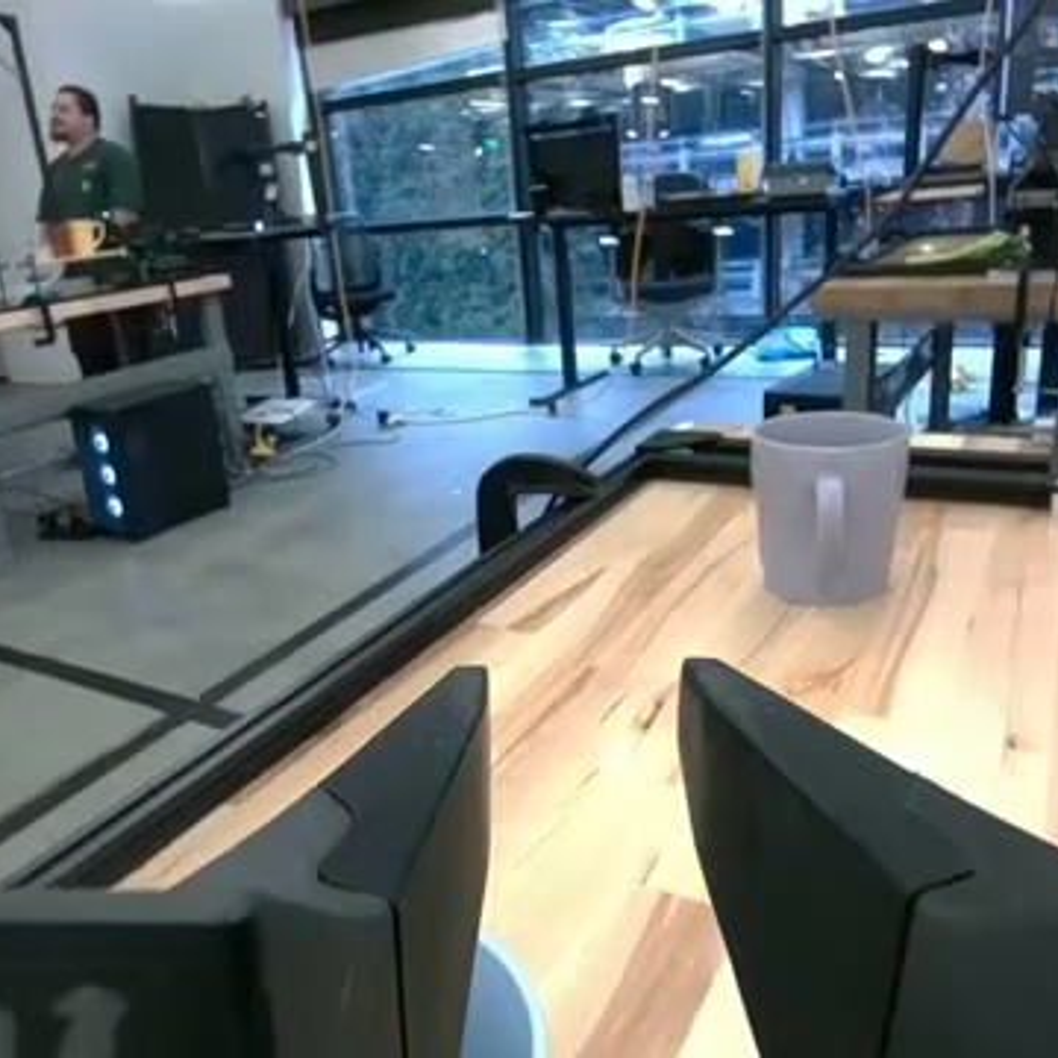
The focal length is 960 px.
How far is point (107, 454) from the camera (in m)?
3.325
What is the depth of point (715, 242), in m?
4.276
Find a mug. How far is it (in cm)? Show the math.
Location: (824, 454)
Edge pixels: (756, 508), (900, 508)
Span in the image = 900 - 756 = 144 px
Physical span ≈ 8.2 cm
Depth = focal length * physical span / span in the image = 960 * 8.2 / 144 = 54.7 cm
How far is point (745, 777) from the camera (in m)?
0.083
